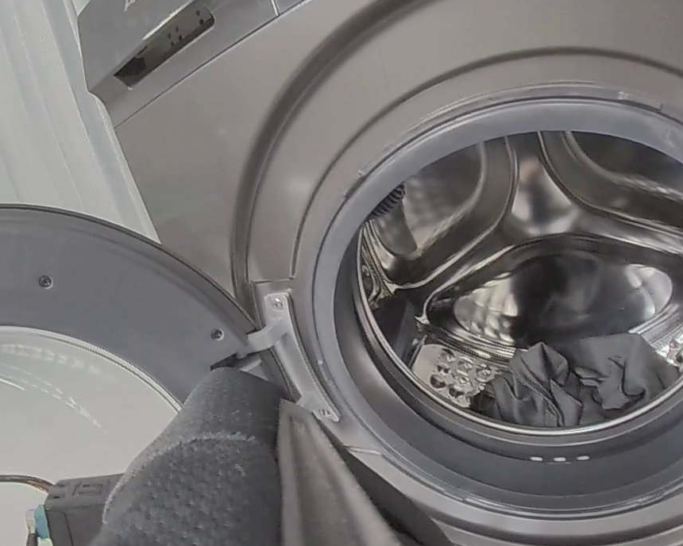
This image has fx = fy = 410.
State how much farther from the camera the point at (117, 190) is than the point at (172, 355). I need it in centimeters. Roughly 80.3 centimeters
State how much farther from the camera the point at (395, 246) is than the point at (266, 330). I need it in centimeters. Roughly 29.4 centimeters
What's the distance from my viewpoint to the point at (330, 311) (centimeters)? Roughly 31.9 centimeters
Is the point at (554, 514) more than 13 centimeters from where the picture was taken? Yes
